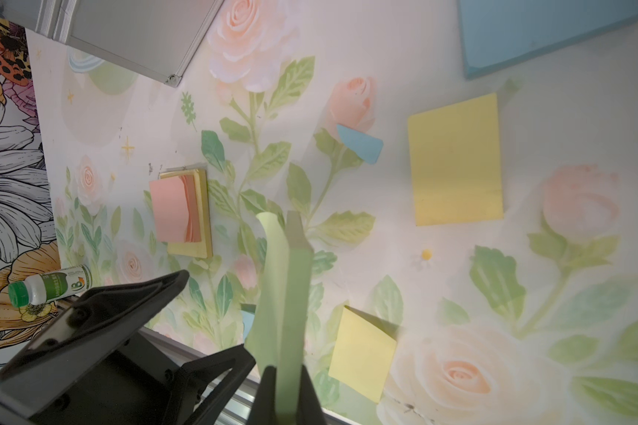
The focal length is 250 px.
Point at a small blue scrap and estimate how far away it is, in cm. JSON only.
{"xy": [363, 144], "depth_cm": 21.5}
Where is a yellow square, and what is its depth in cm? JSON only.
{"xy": [454, 139], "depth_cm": 17.6}
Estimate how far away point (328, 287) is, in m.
0.250
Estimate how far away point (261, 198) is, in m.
0.274
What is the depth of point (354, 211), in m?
0.227
